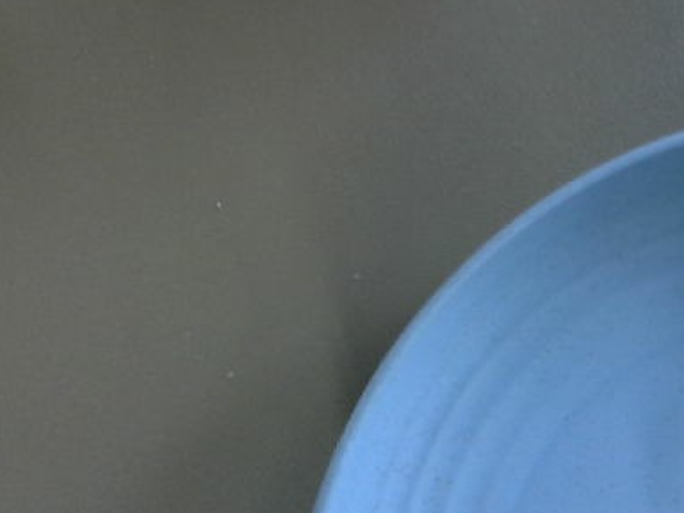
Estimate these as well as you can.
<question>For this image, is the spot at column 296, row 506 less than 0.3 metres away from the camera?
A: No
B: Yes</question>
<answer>B</answer>
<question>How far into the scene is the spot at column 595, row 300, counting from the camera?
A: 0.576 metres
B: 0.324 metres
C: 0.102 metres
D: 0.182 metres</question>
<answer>D</answer>
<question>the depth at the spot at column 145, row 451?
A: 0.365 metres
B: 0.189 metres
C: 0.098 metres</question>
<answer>B</answer>
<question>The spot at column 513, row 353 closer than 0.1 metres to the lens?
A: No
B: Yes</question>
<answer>A</answer>
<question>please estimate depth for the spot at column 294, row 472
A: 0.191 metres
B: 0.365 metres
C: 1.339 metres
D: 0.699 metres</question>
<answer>A</answer>
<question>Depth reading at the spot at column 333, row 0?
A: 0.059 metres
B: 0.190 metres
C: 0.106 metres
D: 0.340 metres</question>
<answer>B</answer>
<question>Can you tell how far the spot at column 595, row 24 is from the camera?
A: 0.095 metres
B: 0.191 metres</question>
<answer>B</answer>
